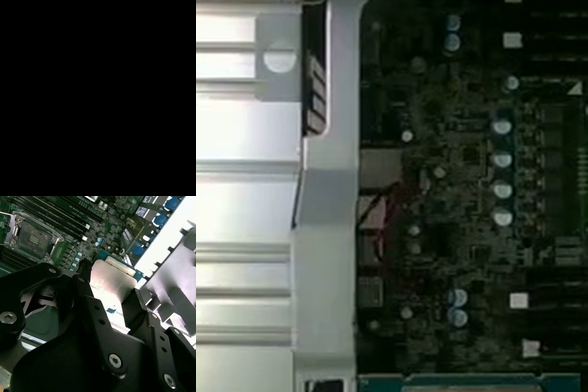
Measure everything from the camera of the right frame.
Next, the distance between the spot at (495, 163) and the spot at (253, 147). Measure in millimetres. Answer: Roughly 118 mm
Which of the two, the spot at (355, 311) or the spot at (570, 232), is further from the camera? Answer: The spot at (570, 232)
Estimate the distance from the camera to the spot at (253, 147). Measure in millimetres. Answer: Roughly 366 mm
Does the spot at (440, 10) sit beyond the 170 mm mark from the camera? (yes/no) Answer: Yes
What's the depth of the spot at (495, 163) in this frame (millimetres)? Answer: Roughly 338 mm
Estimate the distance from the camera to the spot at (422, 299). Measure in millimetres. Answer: Roughly 345 mm
